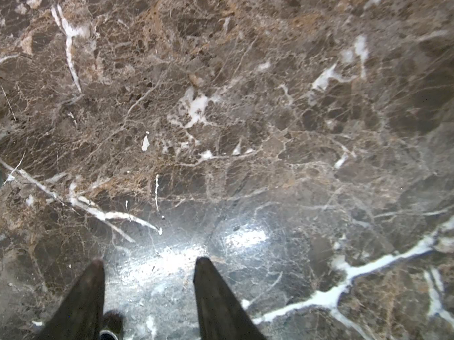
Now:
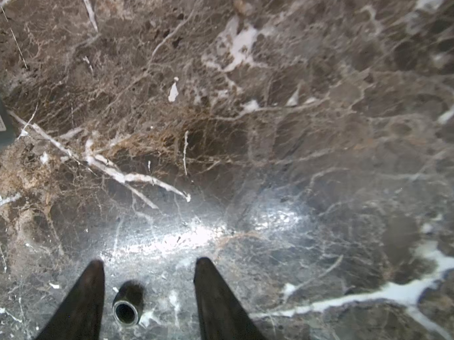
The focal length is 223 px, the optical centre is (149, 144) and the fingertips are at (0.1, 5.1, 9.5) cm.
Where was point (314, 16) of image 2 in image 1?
[247, 89]
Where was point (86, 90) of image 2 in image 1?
[70, 140]
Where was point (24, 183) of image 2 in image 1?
[9, 224]
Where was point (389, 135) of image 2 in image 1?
[305, 176]
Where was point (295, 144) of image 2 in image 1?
[241, 184]
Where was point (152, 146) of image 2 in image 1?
[129, 188]
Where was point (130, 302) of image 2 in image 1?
[111, 331]
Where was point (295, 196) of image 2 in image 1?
[244, 225]
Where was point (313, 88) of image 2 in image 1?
[250, 142]
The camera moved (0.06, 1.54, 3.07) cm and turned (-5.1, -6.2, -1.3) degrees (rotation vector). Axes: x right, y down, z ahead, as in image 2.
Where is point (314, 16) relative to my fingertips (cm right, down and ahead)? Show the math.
In image 1: (247, 89)
Lens distortion: small
Corrected for the turn = (247, 89) rotated by (5.1, 6.2, 1.3) degrees = (282, 66)
Parallax in y = 66 − 16 = 50 px
Pixels from centre = 66 − 144 = -78 px
Depth = (focal length × move down − pixels from centre × move ahead) ÷ parallax = (223 × 1.54 − (-78) × 3.07) ÷ 50 = (343.42 − (-239.46)) ÷ 50 = 582.88 ÷ 50 = 11.7 cm
Right of the camera ≈ 8.7 cm
Down from the camera ≈ -6.3 cm
Offset = (right, down, depth) − fingertips = (8.7, -6.3, 11.7) − (0.1, 5.1, 9.5) = (8.6, -11.4, 2.2) cm
Would the fingertips close on that exact spot? no
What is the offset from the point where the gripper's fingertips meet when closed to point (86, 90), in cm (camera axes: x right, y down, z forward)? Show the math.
In image 1: (70, 140)
Lens distortion: small, but non-square pixels can throw off triangulation
Estimated depth ≈ 16.3 cm
Right of the camera ≈ -4.6 cm
Down from the camera ≈ -3.7 cm
Offset = (right, down, depth) − fingertips = (-4.6, -3.7, 16.3) − (0.1, 5.1, 9.5) = (-4.7, -8.8, 6.8) cm
Would the fingertips close on that exact spot? no
